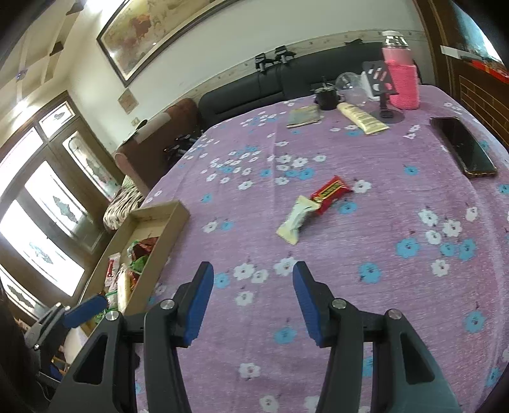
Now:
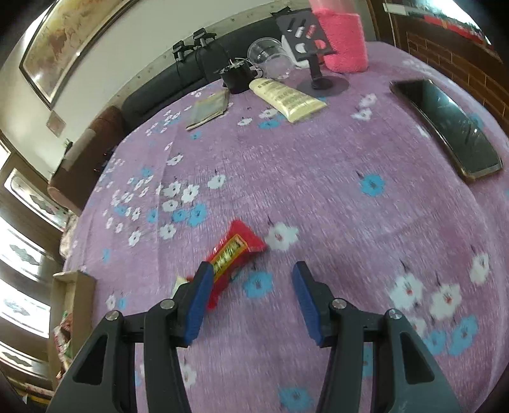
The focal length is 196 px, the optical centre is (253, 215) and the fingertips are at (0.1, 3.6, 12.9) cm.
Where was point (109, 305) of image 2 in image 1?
[207, 229]
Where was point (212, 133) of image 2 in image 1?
[310, 132]
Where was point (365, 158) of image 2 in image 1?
[409, 158]
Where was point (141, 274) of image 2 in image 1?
[253, 205]
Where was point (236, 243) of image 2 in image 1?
[338, 184]
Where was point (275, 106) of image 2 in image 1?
[357, 123]
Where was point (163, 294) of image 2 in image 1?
[277, 215]
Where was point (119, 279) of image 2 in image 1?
[224, 211]
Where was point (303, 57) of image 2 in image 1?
[377, 94]
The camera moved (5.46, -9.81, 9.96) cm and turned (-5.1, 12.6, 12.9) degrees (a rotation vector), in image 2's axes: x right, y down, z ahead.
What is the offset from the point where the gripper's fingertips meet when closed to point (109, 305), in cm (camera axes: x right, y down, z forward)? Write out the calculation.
Match in image 1: (207, 229)
Lens distortion: too large to triangulate
Depth by eye ≈ 18.3 cm
Right of the camera ≈ -18.8 cm
Down from the camera ≈ 11.9 cm
From the fingertips = (right, down, depth) − fingertips = (-18.8, 11.9, 18.3) − (0.1, 3.6, 12.9) = (-18.9, 8.3, 5.4) cm
Between the fingers? no
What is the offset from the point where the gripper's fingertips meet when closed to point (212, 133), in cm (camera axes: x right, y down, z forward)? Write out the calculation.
Match in image 1: (310, 132)
Lens distortion: too large to triangulate
Depth by eye ≈ 26.7 cm
Right of the camera ≈ -6.1 cm
Down from the camera ≈ -12.0 cm
From the fingertips = (right, down, depth) − fingertips = (-6.1, -12.0, 26.7) − (0.1, 3.6, 12.9) = (-6.2, -15.6, 13.8) cm
Between the fingers? no
